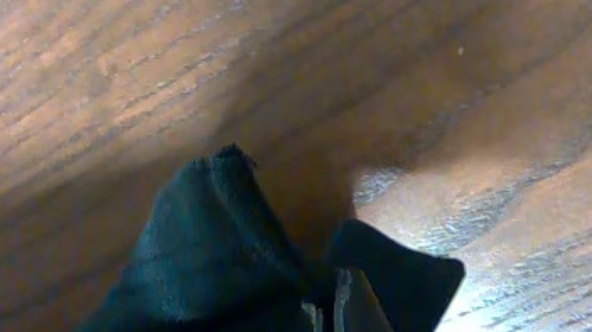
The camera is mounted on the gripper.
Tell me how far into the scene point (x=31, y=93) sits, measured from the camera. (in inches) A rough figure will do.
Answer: It's about 7 inches away.
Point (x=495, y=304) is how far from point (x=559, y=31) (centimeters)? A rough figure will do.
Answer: Best guess: 7 centimeters.
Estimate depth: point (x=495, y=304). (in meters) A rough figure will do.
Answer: About 0.15 meters.
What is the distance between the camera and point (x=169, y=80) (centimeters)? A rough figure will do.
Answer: About 16 centimeters from the camera.
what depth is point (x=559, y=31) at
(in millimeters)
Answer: Roughly 130 millimeters from the viewpoint.
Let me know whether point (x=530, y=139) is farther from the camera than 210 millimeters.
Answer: No
